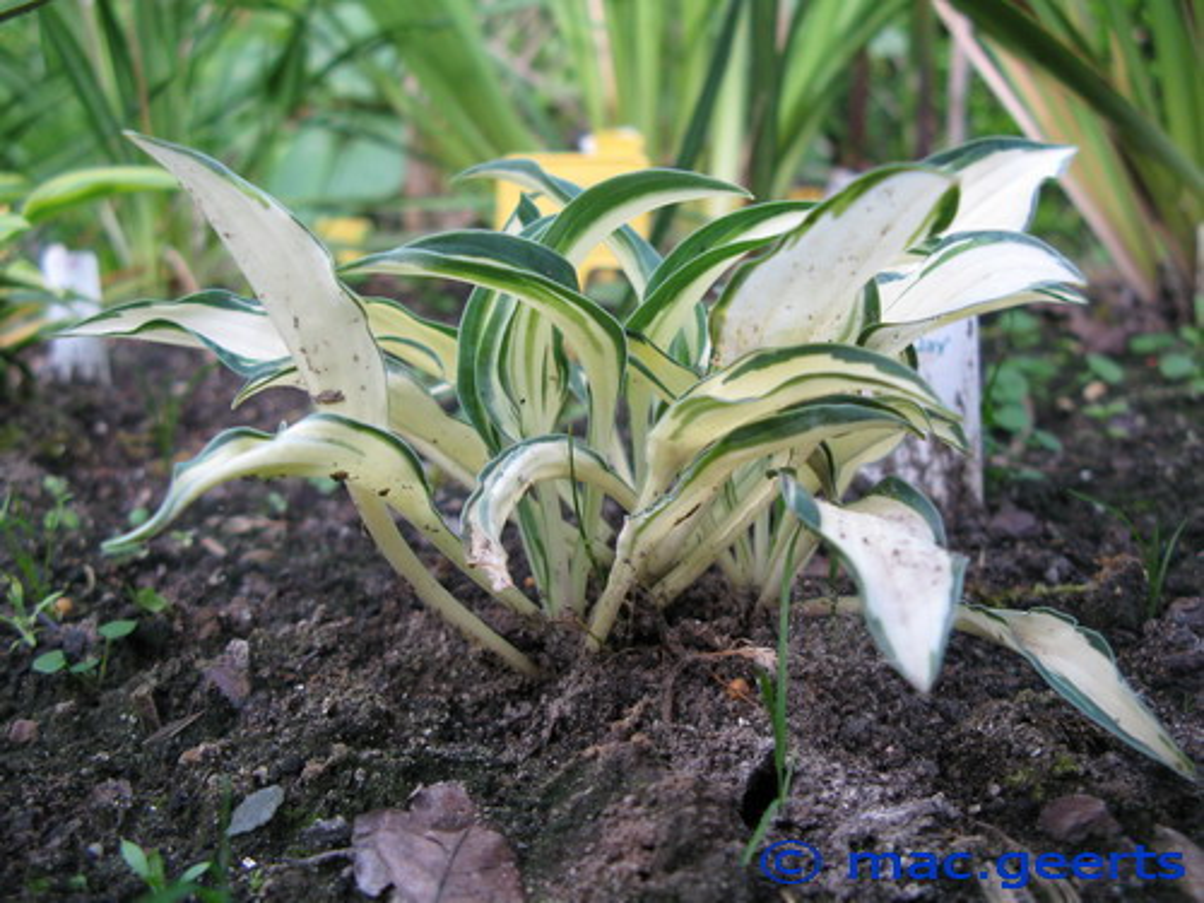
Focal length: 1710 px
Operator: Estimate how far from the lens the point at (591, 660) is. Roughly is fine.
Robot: Around 476 mm
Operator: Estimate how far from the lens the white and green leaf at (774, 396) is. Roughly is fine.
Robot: Around 408 mm
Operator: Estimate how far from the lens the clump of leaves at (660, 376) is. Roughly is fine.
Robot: Around 462 mm
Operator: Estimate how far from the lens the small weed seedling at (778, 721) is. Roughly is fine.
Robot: Around 412 mm
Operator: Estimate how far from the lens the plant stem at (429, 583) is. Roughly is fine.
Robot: Around 475 mm
